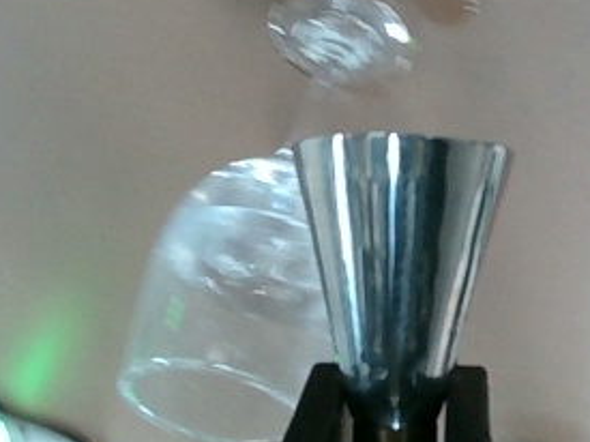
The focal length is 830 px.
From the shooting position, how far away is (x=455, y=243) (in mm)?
144

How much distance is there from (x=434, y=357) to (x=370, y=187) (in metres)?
0.033

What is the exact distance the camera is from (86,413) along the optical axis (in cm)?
87.6

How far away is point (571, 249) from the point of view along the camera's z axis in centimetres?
49.1

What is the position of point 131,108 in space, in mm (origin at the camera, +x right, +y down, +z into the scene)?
(-90, -65, 488)

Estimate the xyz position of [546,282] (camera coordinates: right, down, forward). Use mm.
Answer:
(161, 40, 524)

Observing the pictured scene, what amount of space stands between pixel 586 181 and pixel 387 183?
1.084ft

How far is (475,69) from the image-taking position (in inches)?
15.66

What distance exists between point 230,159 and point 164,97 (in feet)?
0.181

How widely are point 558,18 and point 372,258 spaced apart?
0.842 ft

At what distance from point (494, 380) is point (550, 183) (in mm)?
243

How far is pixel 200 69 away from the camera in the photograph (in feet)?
1.474

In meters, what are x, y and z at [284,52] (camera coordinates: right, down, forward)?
(-0.005, -0.085, 0.421)

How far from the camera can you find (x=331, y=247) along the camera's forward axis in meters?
0.153

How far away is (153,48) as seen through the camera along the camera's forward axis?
44.5 centimetres

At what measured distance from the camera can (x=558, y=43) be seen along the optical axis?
370 millimetres

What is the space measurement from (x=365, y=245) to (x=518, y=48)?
265 millimetres

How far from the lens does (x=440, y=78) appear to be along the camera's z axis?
40.8cm
